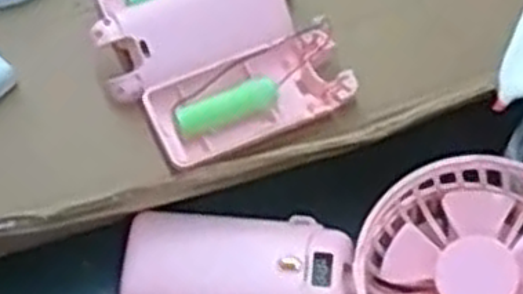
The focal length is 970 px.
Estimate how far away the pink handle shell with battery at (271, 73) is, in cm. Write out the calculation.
Opposite edges: (160, 148), (353, 73)
Real size ≈ 9.6 cm
Size in pixels = √((353 - 160)² + (148 - 73)²) = 207 px
Depth = focal length × real size / size in pixels = 970 × 9.6 / 207 = 45.0 cm
